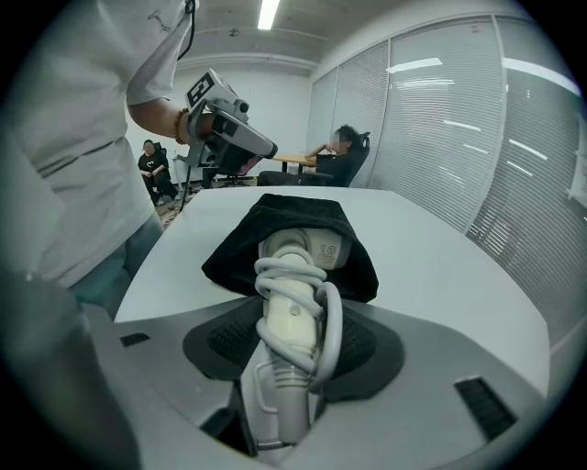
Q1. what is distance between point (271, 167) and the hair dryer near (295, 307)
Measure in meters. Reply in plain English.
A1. A straight line from point (271, 167) to the hair dryer near (295, 307) would be 3.283 meters long.

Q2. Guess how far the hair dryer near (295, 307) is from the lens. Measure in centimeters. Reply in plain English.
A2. Relative to the camera, the hair dryer near (295, 307) sits at a depth of 8.4 centimeters.

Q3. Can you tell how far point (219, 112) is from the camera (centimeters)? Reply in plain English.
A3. The estimated depth of point (219, 112) from the camera is 15.1 centimeters.

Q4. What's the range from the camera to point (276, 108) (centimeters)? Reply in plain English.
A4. Point (276, 108) sits 256.1 centimeters from the camera.

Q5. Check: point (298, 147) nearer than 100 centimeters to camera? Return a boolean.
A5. false

